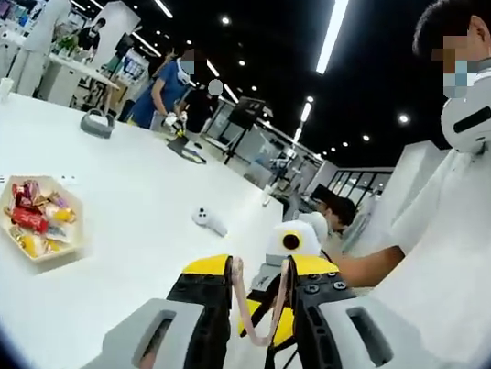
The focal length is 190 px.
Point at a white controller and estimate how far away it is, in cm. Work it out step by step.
Position in the image: (202, 218)
Endpoints: (195, 211), (225, 234)
Span in pixels = √((225 − 195)² + (234 − 211)²) = 38 px
True span ≈ 12.7 cm
Depth = focal length × true span / span in pixels = 190 × 12.7 / 38 = 63.5 cm
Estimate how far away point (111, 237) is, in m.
0.30
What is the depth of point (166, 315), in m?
0.05
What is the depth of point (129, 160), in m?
0.67
